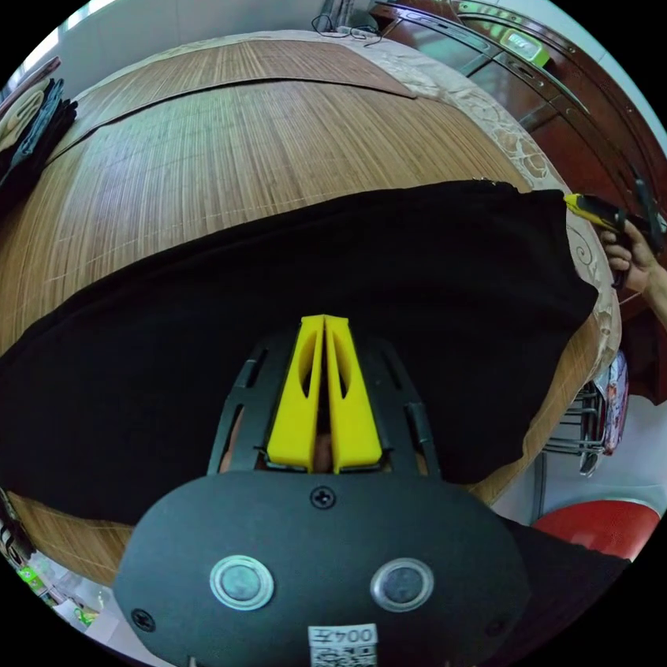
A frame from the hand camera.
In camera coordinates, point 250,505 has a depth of 4.3 centimetres.
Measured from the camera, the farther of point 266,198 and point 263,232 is point 266,198.
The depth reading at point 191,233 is 17.5 centimetres.
